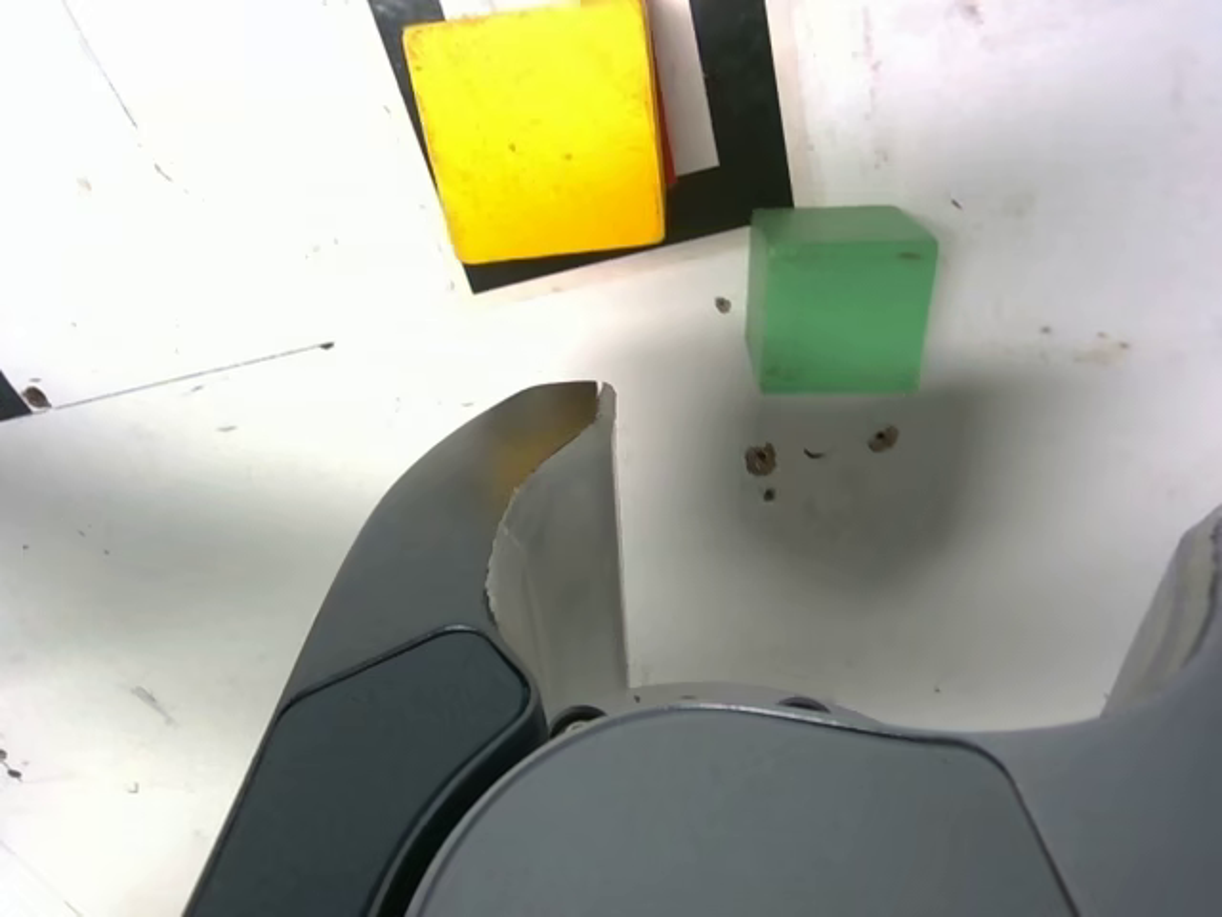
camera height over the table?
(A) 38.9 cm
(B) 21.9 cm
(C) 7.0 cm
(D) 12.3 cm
B
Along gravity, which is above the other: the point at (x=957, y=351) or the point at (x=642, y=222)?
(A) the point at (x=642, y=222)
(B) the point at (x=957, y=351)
A
